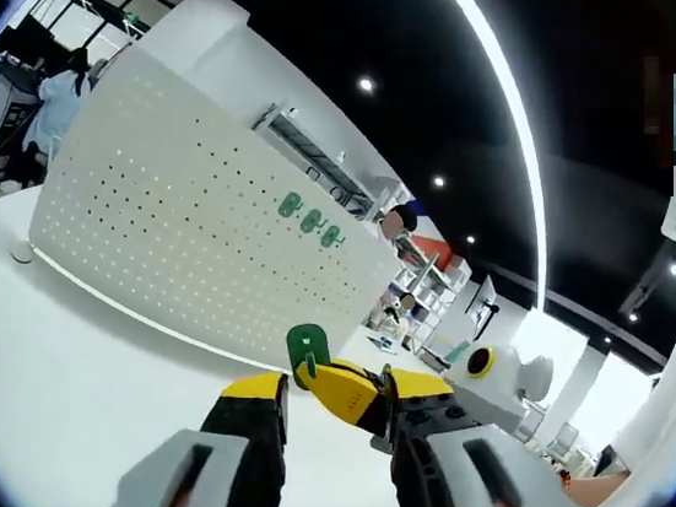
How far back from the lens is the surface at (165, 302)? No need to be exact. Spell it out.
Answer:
thirty-six centimetres
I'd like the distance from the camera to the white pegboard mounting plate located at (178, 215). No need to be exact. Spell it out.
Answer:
thirty-four centimetres
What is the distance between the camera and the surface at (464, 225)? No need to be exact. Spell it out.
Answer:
four hundred eighteen centimetres
